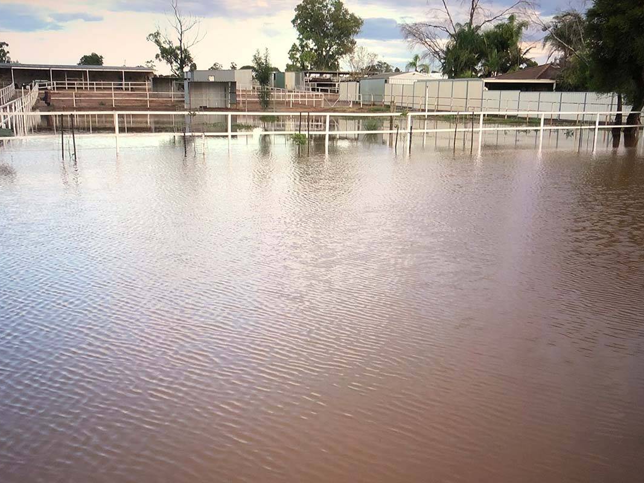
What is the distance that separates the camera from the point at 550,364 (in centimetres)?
461

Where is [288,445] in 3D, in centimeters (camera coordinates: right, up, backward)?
(-17, -103, -359)

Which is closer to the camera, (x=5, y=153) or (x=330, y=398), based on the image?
(x=330, y=398)

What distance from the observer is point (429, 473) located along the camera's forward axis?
11.1 feet

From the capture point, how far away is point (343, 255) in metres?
7.32

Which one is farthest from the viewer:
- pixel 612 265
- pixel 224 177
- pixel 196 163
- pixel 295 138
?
pixel 295 138

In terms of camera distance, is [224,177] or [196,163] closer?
[224,177]

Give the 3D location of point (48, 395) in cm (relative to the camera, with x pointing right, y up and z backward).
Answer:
(-156, -88, -407)

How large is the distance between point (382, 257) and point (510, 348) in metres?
2.55

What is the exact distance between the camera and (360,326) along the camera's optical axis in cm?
523

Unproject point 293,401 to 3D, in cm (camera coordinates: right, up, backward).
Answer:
(-16, -91, -404)

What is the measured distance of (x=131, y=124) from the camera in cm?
3438

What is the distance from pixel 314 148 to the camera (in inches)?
795

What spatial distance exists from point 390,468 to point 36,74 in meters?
60.5

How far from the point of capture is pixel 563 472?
3383mm

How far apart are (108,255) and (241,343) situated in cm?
285

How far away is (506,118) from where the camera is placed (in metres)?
42.6

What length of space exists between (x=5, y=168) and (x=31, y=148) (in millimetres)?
4631

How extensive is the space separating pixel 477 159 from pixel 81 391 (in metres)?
14.6

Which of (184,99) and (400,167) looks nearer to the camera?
(400,167)

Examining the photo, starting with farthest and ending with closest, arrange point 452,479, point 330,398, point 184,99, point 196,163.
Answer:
point 184,99 > point 196,163 > point 330,398 > point 452,479

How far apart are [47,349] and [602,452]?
11.4 feet

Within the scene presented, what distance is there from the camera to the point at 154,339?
4946 millimetres
